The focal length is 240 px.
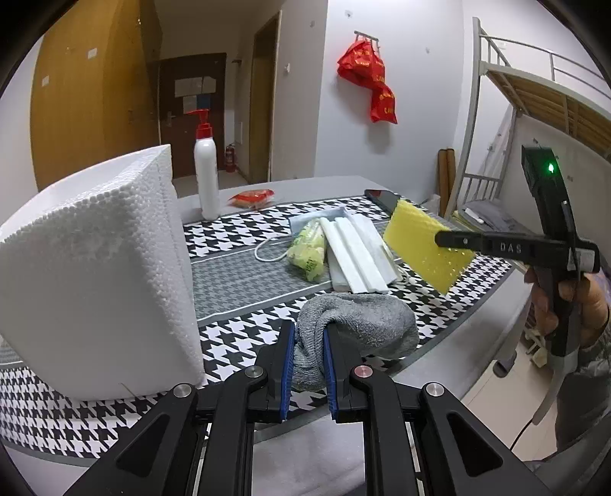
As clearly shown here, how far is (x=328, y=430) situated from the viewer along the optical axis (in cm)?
14.4

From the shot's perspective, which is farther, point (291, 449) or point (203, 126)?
point (203, 126)

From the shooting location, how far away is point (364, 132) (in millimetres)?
1409

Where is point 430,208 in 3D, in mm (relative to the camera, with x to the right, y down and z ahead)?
(1162, -542, 1957)

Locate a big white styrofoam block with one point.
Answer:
(96, 274)

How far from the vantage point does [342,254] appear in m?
0.28

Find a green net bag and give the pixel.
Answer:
(307, 249)

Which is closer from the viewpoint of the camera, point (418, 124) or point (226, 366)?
point (226, 366)

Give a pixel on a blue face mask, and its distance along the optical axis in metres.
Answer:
(306,221), 0.327 metres

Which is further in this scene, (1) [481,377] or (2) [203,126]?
(2) [203,126]

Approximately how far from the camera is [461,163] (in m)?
1.10

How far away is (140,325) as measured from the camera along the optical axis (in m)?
0.11

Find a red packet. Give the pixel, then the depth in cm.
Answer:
(252,197), 43.6 cm

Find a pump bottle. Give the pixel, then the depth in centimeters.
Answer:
(206, 179), 35.1 centimeters

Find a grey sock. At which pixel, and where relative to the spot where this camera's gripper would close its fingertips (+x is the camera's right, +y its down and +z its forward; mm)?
(358, 324), offset (29, -3, -6)

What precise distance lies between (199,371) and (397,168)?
1.98 meters

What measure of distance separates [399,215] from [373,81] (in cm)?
139.7

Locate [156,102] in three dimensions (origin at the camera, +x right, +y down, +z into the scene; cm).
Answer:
(-220.1, -238.4, 228.2)

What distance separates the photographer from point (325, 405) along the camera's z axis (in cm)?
16.2

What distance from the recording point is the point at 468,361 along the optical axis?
0.19 m

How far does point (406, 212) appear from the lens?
9.95 inches

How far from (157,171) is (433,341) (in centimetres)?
28.8

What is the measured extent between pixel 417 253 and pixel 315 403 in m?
0.19
